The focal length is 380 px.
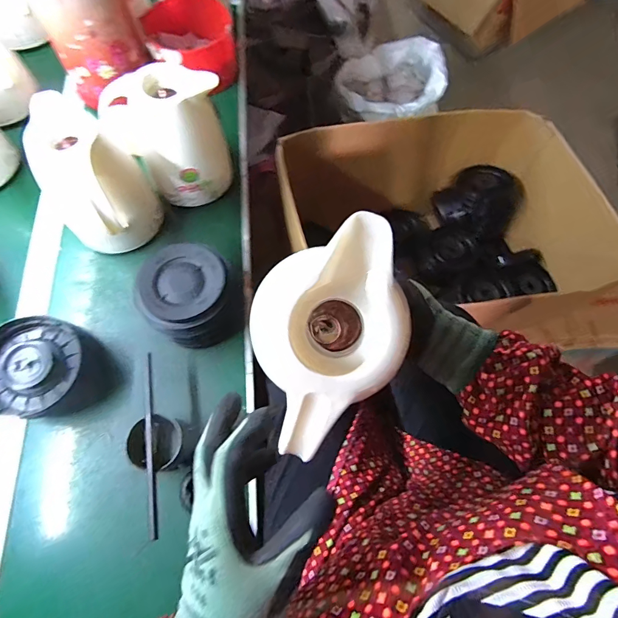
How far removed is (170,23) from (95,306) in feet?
2.060

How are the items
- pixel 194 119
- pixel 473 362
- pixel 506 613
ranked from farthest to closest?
1. pixel 194 119
2. pixel 473 362
3. pixel 506 613

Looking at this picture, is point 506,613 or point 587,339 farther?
point 587,339

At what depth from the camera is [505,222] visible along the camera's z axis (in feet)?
3.576

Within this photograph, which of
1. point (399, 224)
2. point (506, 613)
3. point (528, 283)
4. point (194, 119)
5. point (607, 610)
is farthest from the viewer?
point (399, 224)

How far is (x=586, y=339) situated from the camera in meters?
1.021

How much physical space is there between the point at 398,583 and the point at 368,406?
0.266 m

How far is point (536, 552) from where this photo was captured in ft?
0.803

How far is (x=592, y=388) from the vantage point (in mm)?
339

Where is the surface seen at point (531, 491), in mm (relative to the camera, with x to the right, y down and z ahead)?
(169, 139, 290)

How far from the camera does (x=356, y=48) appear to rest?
1273mm

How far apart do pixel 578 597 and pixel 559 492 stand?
77mm

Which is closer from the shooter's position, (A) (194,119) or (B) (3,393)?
(B) (3,393)

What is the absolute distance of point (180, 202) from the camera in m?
0.663

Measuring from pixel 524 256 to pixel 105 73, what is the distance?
1.030 meters

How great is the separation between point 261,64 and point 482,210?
1.071 m

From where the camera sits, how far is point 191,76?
570 mm

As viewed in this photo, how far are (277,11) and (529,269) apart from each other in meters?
1.114

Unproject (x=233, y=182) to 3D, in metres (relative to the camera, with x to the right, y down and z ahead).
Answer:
(-0.140, -0.236, 0.710)

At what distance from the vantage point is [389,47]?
1.408 meters

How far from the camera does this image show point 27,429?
52.0 cm

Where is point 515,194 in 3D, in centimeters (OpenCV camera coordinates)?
(56.2, -31.2, 103.8)

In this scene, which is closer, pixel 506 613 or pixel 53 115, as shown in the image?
pixel 506 613
